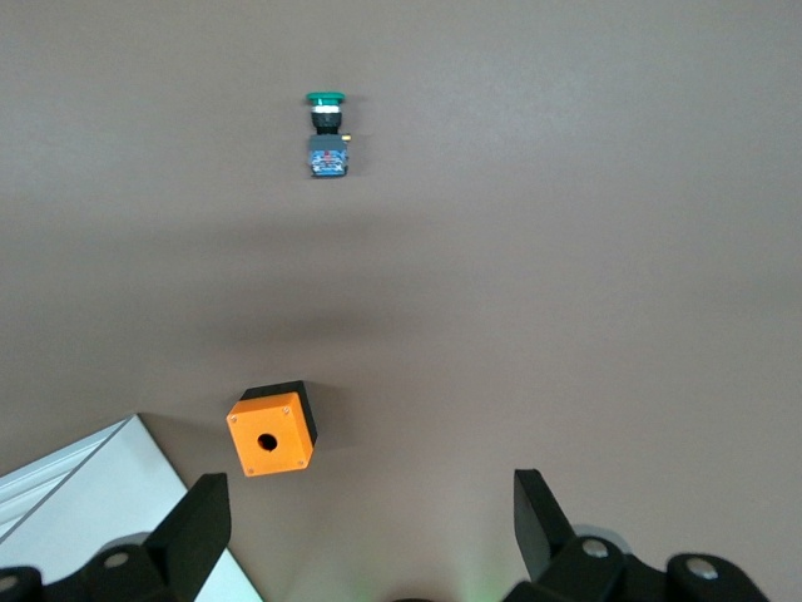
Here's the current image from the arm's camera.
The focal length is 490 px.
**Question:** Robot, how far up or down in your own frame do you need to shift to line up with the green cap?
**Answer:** Looks like 8.6 inches up.

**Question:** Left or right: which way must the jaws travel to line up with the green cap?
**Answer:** Confirmed: left.

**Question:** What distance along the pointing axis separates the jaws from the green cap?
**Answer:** Roughly 12.8 inches ahead of the tips.

